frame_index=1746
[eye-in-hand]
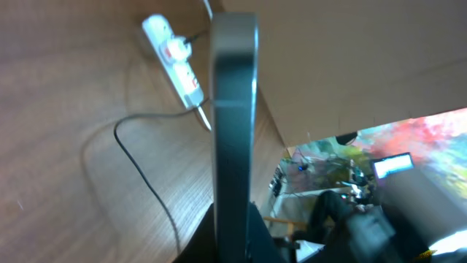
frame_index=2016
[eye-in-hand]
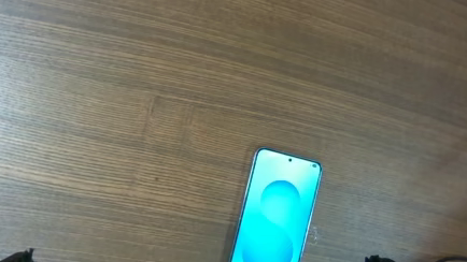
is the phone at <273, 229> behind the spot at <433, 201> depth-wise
No

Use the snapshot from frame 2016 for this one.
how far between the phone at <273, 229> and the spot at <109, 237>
That's roughly 0.15 m.

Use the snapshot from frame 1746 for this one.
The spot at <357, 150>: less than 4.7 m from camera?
Yes

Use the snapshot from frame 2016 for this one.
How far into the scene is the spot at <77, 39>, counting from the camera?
0.30 m, roughly.

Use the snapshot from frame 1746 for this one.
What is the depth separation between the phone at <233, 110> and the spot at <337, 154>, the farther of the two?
That's about 2.38 m.

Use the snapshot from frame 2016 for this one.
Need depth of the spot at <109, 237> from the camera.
0.30 m or so.

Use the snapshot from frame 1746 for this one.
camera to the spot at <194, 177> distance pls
Looks like 0.52 m.

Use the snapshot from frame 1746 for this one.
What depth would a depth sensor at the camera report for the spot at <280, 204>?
Around 2.53 m.

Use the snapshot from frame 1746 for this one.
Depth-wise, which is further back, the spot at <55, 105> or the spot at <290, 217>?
The spot at <290, 217> lies farther out.

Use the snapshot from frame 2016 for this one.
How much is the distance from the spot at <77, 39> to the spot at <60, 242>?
0.18 m

